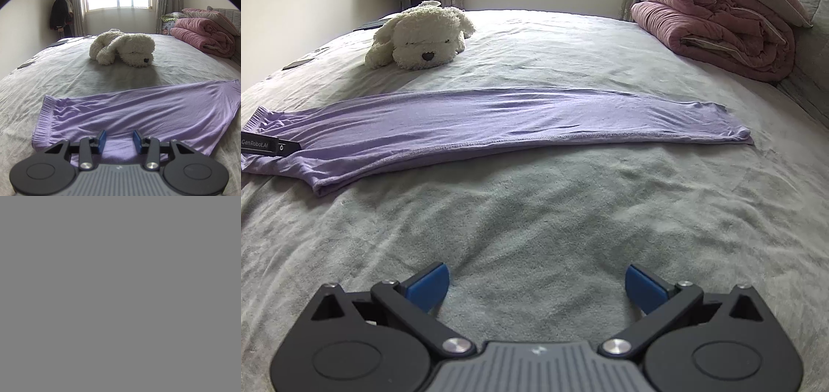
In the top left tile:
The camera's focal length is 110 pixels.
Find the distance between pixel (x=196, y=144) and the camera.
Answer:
13.2 cm
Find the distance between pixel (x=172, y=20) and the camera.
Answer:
124.8 cm
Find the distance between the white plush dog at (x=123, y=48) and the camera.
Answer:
32.4 cm
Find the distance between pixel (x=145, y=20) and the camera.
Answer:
172.5 cm
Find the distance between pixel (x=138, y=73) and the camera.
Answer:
30.8 cm
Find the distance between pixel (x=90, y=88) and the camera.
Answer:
26.2 cm
